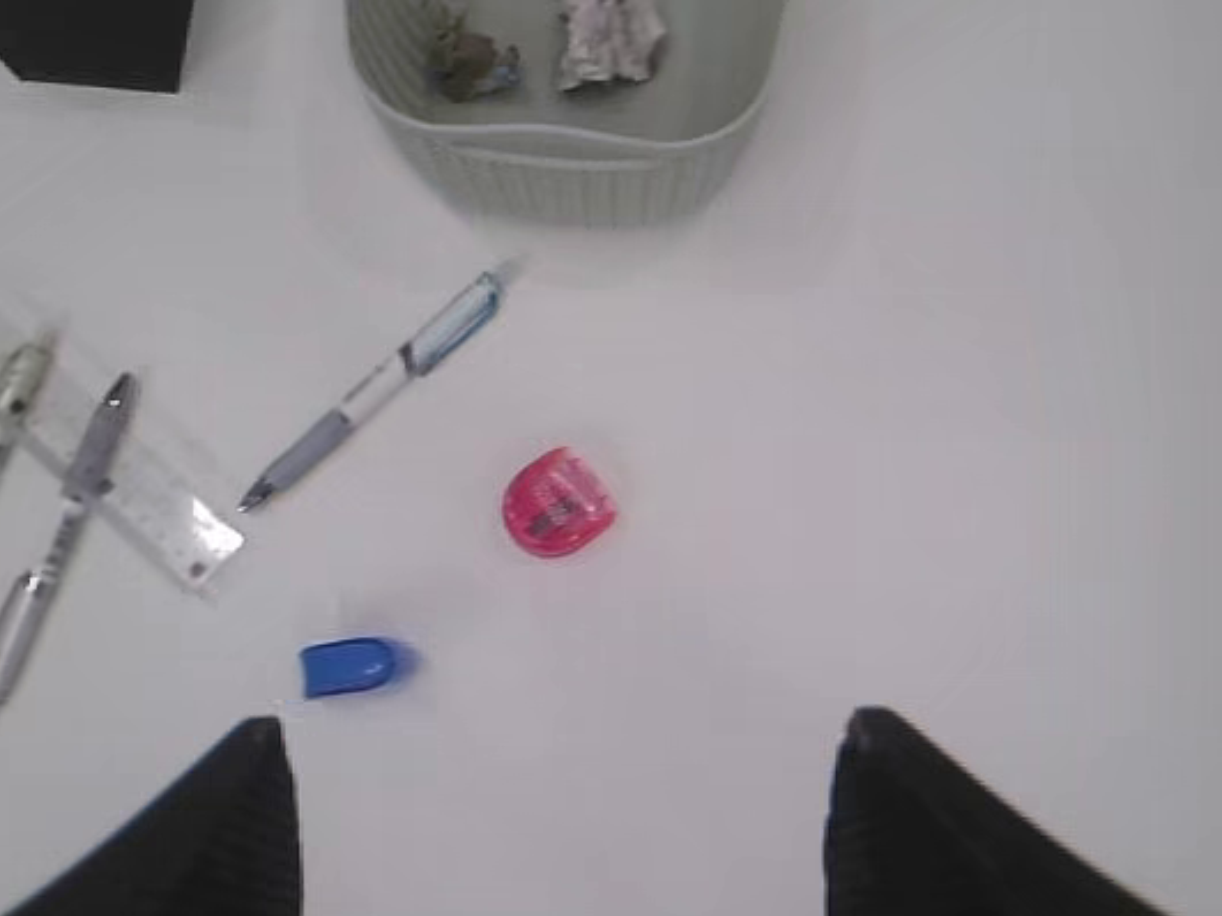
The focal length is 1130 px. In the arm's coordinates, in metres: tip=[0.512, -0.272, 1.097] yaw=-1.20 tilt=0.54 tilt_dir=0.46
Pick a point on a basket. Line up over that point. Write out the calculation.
Basket: pixel (631, 155)
Spot straight below the gripper: (580, 667)
Error right in the image: about 0.020 m
Error up in the image: about 0.175 m
Image right, in the arm's axes = (cos(yaw), sin(yaw)) = (cos(-1.20), sin(-1.20)) = (0.362, -0.932)
Image up, in the arm's axes = (-sin(yaw), cos(yaw)) = (0.932, 0.362)
Move = error right * image right + error up * image up = 0.020 * (0.362, -0.932) + 0.175 * (0.932, 0.362) = (0.170, 0.045) m
Target = tip + move = (0.512, -0.272) + (0.170, 0.045) = (0.682, -0.227) m
Distance to move = sqrt(0.170^2 + 0.045^2) = 0.176 m
Lined up to begin with (within 0.02 m)? 0.176 >= 0.02, so no
